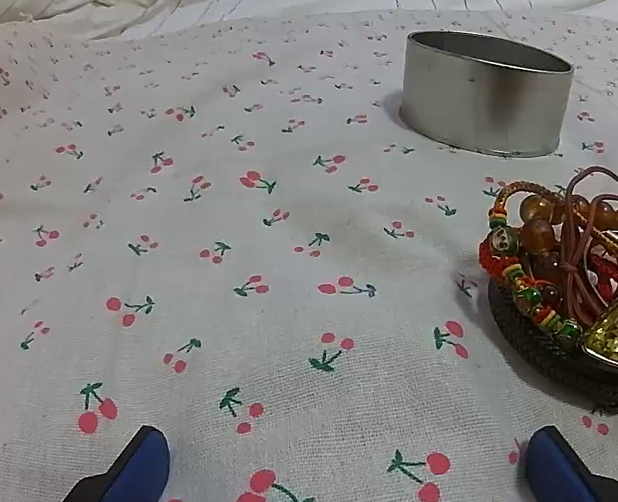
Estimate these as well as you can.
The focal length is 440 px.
[request] Let me know the depth of point (313, 83). Give it in cm.
[reply] approximately 29 centimetres
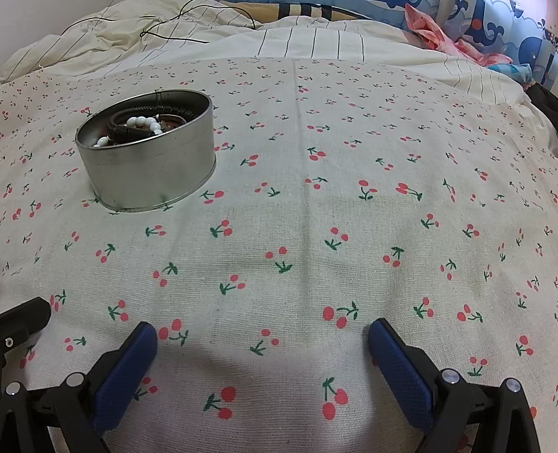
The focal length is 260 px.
[request] Let me know the depth of point (421, 230). Give it in cm.
[reply] approximately 13 centimetres
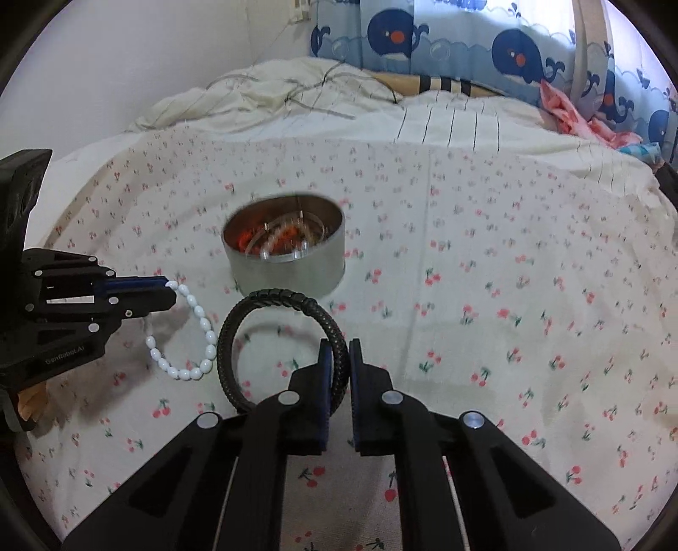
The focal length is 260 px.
[request] Let me know the depth of point (534, 190). Give it in cm.
[reply] approximately 28 centimetres
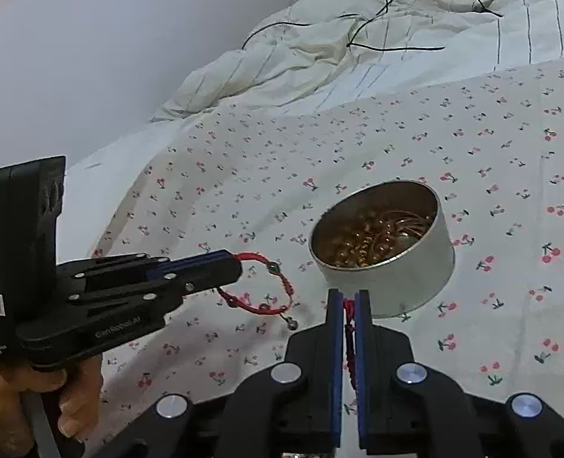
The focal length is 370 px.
[request] Let me know the depth of point (69, 373). Give it in cm.
[reply] approximately 18 centimetres
